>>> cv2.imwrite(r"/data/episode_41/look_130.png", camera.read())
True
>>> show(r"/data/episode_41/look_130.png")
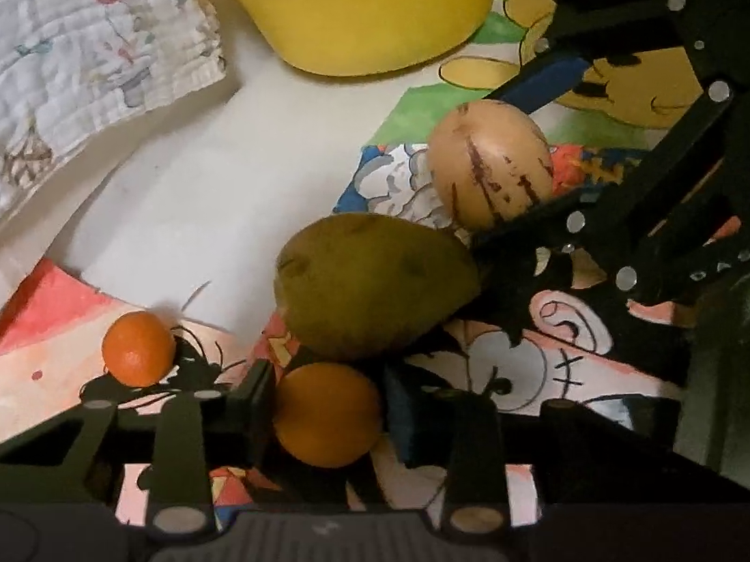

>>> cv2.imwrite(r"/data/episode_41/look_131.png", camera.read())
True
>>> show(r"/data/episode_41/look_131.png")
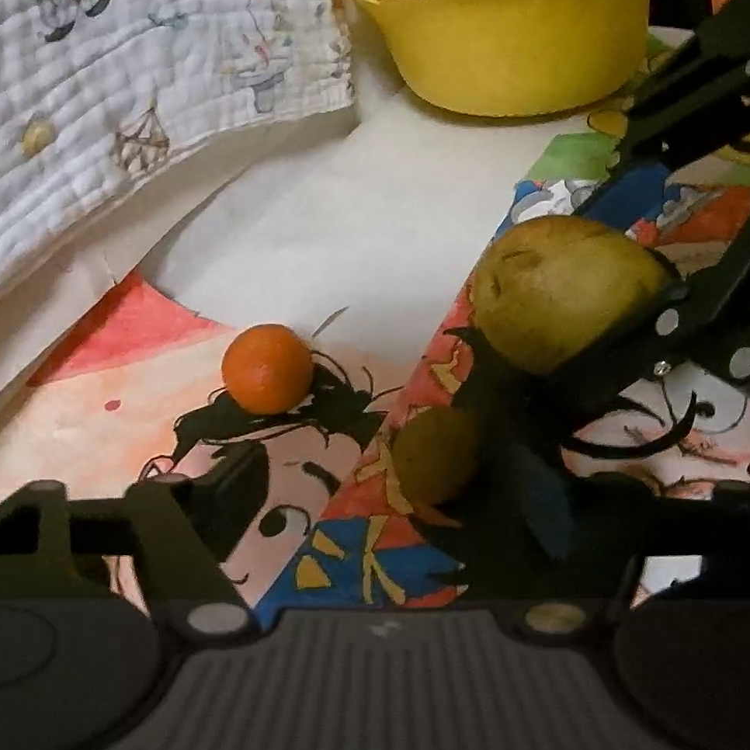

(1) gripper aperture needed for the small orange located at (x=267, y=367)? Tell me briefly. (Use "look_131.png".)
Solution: Around 1.3 inches, I'd say.
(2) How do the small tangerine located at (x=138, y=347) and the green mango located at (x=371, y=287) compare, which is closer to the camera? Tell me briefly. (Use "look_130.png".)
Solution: Going with the green mango.
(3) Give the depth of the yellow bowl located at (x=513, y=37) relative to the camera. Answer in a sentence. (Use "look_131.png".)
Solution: It's 10.9 inches away.
